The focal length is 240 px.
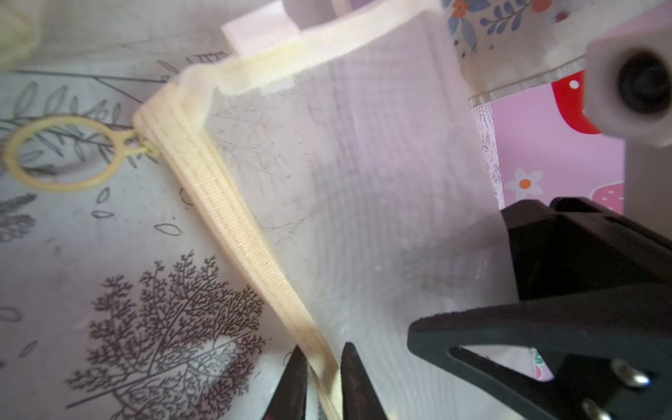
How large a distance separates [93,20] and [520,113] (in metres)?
0.574

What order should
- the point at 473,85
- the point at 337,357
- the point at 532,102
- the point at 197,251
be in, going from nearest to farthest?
the point at 197,251
the point at 337,357
the point at 473,85
the point at 532,102

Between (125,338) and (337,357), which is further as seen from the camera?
(337,357)

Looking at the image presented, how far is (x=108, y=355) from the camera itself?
2.75 inches

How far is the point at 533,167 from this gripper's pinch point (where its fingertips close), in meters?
0.531

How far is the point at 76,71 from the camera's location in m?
0.070

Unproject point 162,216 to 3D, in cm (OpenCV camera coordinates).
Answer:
(-5.7, 0.0, 8.1)

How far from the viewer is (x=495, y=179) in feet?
1.306

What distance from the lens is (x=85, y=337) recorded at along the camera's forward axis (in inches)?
2.64

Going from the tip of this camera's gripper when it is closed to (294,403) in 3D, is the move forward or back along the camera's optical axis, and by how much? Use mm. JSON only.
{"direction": "back", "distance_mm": 31}

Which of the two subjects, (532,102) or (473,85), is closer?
(473,85)

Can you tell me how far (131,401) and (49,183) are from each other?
6.5 cm

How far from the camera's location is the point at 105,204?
0.237 ft

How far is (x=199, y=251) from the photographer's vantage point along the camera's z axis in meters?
0.088

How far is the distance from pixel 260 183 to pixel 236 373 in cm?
7.3

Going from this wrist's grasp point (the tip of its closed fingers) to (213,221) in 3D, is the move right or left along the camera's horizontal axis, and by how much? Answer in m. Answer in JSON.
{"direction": "left", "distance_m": 0.042}

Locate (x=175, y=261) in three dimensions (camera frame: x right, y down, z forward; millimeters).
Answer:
(-54, 14, 83)

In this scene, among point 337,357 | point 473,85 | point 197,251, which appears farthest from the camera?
point 473,85

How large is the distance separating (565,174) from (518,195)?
7.2cm

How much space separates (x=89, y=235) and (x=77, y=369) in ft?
0.115

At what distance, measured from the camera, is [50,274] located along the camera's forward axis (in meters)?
0.064

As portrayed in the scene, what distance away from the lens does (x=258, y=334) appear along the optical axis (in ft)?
0.329

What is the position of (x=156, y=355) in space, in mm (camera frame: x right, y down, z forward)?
(-56, 42, 77)

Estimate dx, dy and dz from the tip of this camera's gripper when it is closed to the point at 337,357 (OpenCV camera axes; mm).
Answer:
(5, 17, 27)

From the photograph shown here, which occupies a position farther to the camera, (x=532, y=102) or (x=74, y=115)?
(x=532, y=102)

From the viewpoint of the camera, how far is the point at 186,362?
82 millimetres
